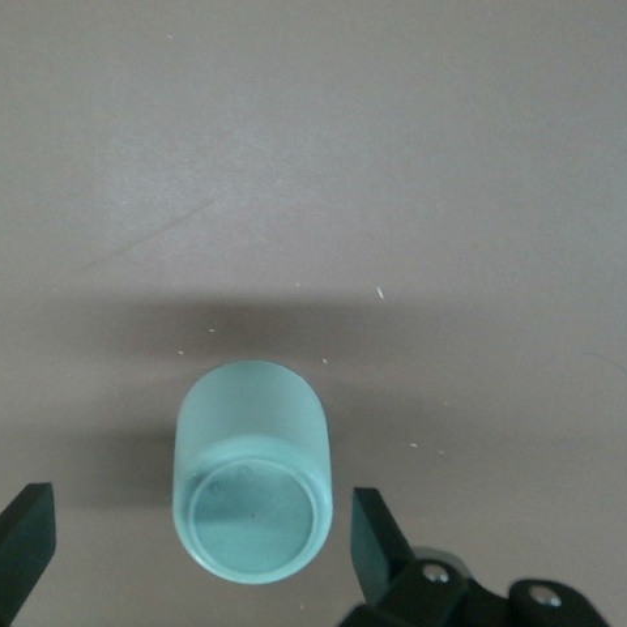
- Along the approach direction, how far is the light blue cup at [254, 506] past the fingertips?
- 0.005 m
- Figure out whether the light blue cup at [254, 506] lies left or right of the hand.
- Right
